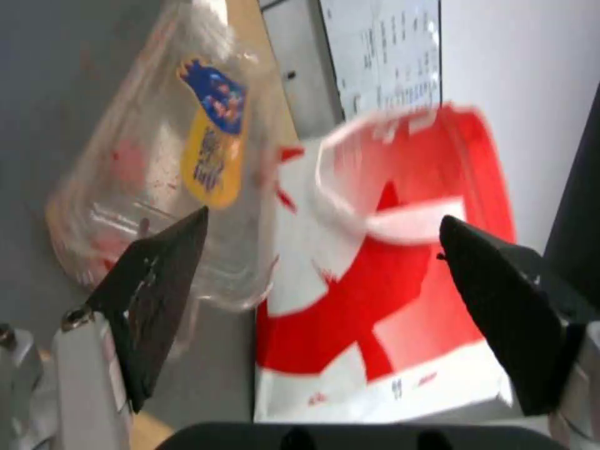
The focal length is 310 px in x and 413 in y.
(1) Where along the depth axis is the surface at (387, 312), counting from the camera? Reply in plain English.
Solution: From the lens, the surface at (387, 312) is about 11.3 in away.
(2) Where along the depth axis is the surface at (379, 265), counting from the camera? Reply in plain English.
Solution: From the lens, the surface at (379, 265) is about 11.4 in away.
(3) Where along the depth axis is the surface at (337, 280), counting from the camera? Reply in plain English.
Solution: From the lens, the surface at (337, 280) is about 12.1 in away.
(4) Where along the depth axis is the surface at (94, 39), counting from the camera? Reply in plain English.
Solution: From the lens, the surface at (94, 39) is about 8.1 in away.
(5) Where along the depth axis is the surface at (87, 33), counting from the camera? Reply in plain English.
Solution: From the lens, the surface at (87, 33) is about 7.9 in away.
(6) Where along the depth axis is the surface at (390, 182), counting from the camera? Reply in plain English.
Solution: From the lens, the surface at (390, 182) is about 12.2 in away.
